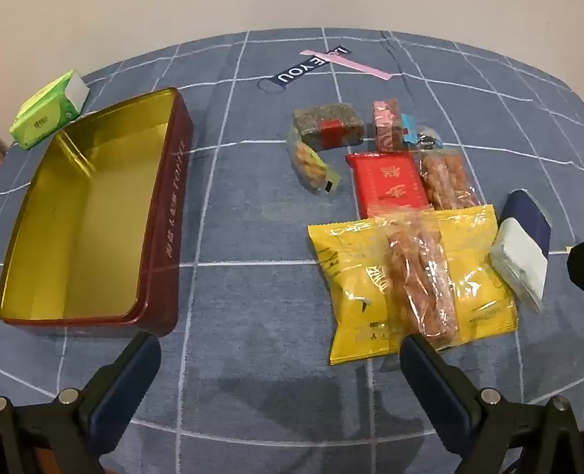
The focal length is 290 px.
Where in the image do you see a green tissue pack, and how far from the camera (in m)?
[48, 114], 0.312 m

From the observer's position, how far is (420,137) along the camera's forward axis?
0.236 metres

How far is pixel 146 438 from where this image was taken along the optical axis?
0.492 ft

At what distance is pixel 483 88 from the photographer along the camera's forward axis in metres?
0.320

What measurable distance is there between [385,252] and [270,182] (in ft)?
0.396

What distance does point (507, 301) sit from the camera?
0.168 m

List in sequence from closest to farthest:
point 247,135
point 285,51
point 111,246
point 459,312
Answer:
point 459,312, point 111,246, point 247,135, point 285,51

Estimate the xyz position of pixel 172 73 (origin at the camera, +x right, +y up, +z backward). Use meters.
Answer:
(-0.177, 0.250, -0.364)

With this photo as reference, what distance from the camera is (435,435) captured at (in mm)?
143

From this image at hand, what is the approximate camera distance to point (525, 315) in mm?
176

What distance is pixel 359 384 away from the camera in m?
0.168

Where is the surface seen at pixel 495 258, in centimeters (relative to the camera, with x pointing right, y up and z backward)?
(14.3, -1.4, -16.8)

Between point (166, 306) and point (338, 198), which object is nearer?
point (166, 306)

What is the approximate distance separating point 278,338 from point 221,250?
3.17 inches

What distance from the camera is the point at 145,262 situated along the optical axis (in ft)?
0.541

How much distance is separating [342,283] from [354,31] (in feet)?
1.463

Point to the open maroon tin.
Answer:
(95, 223)

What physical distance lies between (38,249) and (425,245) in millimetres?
352

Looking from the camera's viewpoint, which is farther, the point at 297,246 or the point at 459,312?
the point at 297,246
